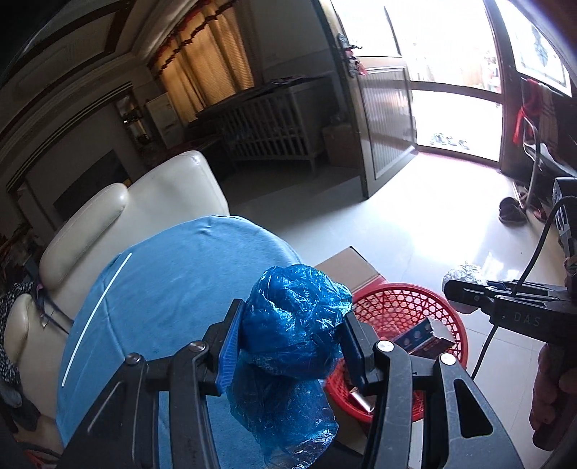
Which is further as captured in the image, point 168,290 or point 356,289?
point 356,289

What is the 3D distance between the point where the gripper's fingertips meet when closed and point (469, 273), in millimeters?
161

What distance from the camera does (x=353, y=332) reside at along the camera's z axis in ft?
0.288

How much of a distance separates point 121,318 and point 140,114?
4821mm

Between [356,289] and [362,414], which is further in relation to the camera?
[356,289]

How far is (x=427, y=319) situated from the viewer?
0.282 metres

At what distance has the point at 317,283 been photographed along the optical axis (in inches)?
4.46

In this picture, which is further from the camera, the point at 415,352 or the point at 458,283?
the point at 415,352

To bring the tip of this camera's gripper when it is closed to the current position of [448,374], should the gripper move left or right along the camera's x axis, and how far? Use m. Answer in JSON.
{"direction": "right", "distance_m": 0.058}

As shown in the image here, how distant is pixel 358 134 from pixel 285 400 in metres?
1.397

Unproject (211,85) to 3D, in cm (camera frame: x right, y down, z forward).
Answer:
(-115.5, -244.1, 253.1)

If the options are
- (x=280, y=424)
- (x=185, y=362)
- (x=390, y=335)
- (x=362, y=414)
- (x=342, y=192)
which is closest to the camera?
(x=185, y=362)

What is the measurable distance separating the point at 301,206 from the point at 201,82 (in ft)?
9.335

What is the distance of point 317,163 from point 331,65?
1.074 meters

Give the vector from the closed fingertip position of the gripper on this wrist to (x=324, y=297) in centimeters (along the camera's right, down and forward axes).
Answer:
(1.9, -1.0, -2.3)

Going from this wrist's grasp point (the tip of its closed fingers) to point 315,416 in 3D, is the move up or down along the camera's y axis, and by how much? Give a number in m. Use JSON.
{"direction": "down", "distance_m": 0.059}

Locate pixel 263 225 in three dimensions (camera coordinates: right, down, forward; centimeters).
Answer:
(-18.5, -16.5, 165.3)

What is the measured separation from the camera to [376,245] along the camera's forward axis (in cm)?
117.1

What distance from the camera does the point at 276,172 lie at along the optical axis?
2.267 meters

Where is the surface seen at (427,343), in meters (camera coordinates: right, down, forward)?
(0.213, 0.146, 0.265)

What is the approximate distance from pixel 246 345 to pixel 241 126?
7.829 feet

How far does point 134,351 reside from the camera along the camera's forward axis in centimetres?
34.8

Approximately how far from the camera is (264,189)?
206.6cm

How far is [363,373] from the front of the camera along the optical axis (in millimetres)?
68

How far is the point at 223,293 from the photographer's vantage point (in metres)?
0.399

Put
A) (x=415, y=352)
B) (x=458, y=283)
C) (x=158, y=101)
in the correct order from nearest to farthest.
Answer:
(x=458, y=283)
(x=415, y=352)
(x=158, y=101)

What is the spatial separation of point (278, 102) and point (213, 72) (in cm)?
180.0
